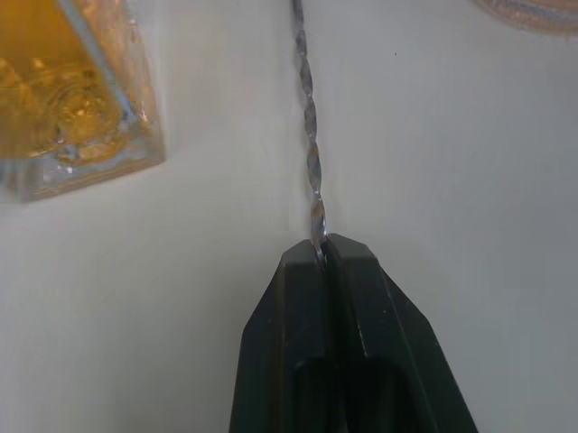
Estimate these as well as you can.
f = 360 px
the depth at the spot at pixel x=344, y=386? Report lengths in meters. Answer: 0.065 meters
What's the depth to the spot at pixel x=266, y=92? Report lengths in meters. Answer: 0.146 meters
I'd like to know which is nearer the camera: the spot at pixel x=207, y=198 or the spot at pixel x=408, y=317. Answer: the spot at pixel x=408, y=317
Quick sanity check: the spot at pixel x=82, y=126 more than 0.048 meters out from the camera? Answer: yes
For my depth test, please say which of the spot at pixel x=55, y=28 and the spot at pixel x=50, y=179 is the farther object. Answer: the spot at pixel x=50, y=179
